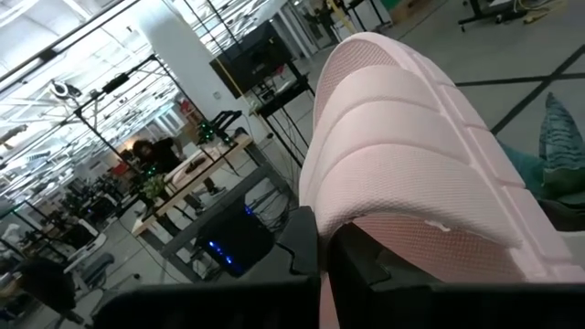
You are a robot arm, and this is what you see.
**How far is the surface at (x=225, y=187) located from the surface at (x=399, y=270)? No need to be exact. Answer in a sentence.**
As the crow flies, the surface at (x=225, y=187) to the surface at (x=399, y=270) is 273 centimetres.

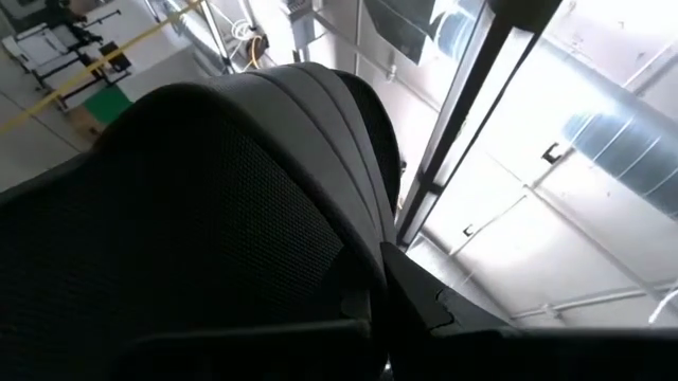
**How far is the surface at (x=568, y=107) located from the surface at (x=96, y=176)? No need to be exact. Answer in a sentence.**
As the crow flies, the surface at (x=568, y=107) to the surface at (x=96, y=176) is 204 centimetres.

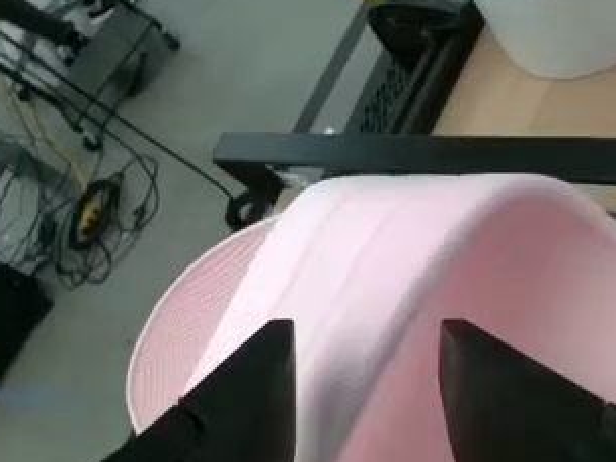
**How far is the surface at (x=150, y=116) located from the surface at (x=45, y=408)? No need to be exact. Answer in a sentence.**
As the crow flies, the surface at (x=150, y=116) to the surface at (x=45, y=408) is 110 centimetres.

